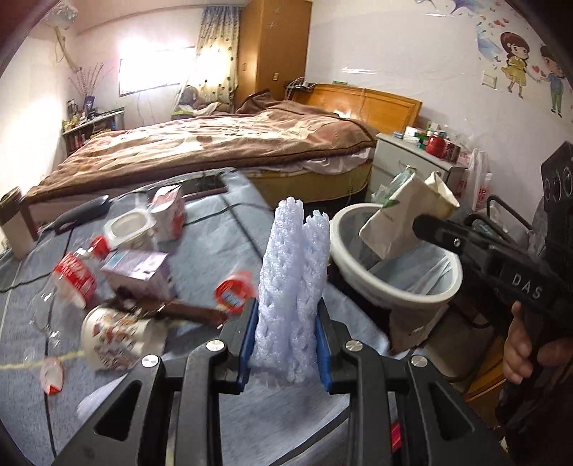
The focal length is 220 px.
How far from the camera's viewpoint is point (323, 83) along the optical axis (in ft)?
5.076

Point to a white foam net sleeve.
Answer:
[294, 283]

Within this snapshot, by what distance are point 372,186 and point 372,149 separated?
0.192 meters

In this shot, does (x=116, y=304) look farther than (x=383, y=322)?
No

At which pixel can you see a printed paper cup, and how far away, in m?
[114,337], 0.136 m

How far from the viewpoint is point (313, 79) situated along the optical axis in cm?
174.2

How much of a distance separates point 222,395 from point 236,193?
33.8cm

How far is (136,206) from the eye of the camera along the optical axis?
13.65 inches

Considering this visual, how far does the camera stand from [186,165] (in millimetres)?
668

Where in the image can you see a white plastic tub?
[131, 227]

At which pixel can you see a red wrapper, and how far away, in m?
(235, 292), 0.215 m

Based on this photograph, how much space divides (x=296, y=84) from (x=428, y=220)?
7.311ft

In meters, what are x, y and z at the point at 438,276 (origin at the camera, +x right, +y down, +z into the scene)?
(0.287, 0.052, 0.335)

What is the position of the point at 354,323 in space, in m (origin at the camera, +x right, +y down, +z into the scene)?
(0.073, 0.079, 0.212)

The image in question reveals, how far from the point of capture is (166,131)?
121.6 centimetres

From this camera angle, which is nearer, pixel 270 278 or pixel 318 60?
pixel 270 278

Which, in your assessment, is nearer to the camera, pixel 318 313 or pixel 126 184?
pixel 318 313

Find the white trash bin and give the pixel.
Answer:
(444, 286)

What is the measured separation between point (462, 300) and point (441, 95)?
1179 mm

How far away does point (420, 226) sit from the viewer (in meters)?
0.137

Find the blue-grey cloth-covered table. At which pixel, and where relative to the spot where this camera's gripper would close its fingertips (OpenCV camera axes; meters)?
(222, 251), offset (-0.078, -0.031, 0.146)

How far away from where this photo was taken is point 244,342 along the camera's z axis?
82 mm

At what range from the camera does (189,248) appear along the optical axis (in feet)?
0.902
